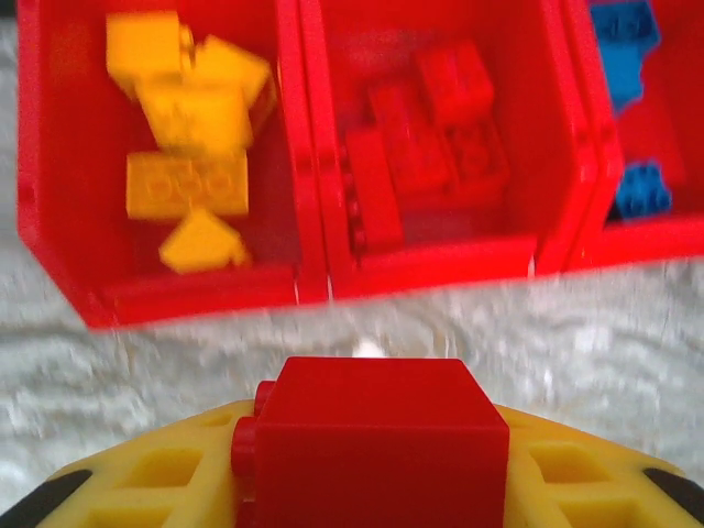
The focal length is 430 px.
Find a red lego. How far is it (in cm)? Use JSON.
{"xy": [358, 442], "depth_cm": 6.4}
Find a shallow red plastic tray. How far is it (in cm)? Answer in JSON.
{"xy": [79, 125], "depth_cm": 19.8}
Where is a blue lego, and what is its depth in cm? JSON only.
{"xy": [644, 197], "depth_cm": 24.4}
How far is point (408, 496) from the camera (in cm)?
6.5
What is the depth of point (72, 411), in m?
0.23
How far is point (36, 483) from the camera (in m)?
0.23
